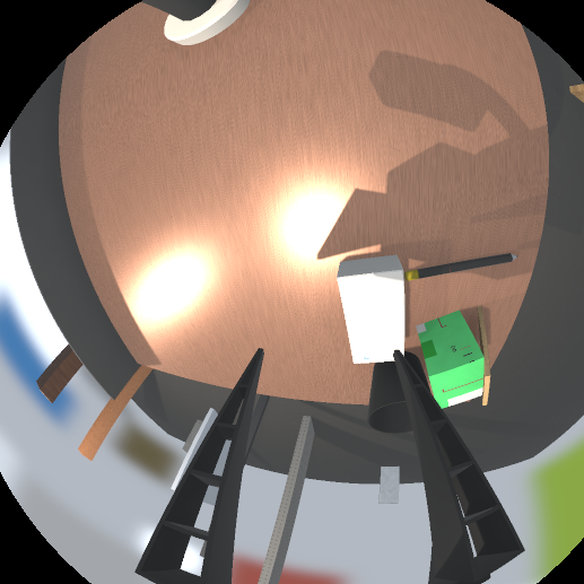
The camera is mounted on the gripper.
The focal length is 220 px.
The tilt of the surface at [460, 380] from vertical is 90°.
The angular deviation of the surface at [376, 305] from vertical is 90°.
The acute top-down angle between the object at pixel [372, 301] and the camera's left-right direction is 73°.
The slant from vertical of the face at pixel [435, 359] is 0°.
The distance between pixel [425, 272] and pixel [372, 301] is 5.5 centimetres.
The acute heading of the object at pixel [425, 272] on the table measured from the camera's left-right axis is 22°.
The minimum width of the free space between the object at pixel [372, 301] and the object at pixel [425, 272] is 0.5 centimetres.
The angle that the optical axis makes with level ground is 56°.
